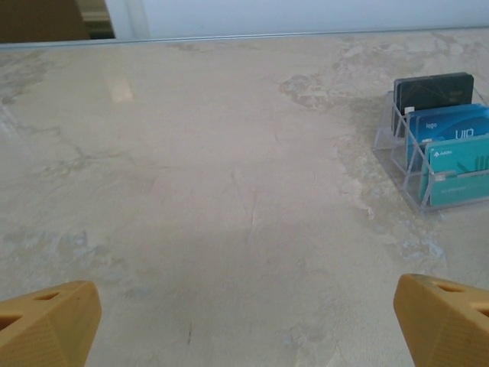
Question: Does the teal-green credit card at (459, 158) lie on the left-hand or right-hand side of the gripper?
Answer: Should be right.

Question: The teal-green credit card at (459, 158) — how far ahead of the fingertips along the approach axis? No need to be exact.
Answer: Roughly 20 cm ahead of the tips.

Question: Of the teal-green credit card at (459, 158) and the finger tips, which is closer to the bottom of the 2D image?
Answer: The finger tips are closer to the bottom edge than the teal-green credit card at (459, 158).

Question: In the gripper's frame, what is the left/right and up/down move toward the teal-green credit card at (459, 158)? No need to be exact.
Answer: You'd move 21 cm to the right and 3 cm down.

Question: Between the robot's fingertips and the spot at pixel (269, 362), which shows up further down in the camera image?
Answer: In the camera image, the spot at pixel (269, 362) appears further down.

